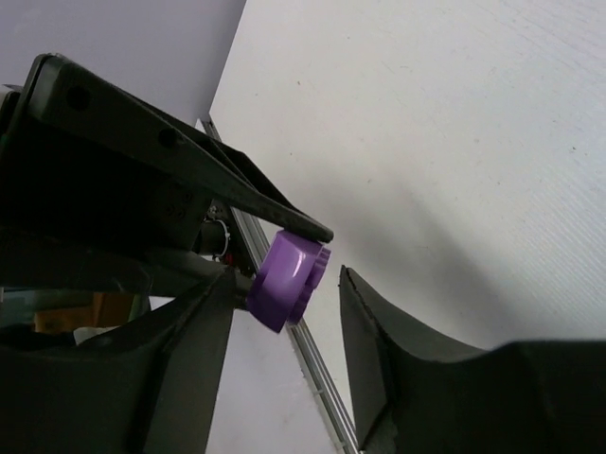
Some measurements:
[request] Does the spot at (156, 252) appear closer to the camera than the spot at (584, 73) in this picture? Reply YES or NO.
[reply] YES.
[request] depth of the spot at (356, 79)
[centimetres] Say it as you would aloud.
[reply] Forty-two centimetres.
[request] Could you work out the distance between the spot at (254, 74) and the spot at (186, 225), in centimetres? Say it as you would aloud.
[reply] Forty-nine centimetres.
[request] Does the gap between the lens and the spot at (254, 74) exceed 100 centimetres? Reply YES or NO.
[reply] NO.
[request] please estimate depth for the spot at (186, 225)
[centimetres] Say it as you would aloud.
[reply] Twenty centimetres.
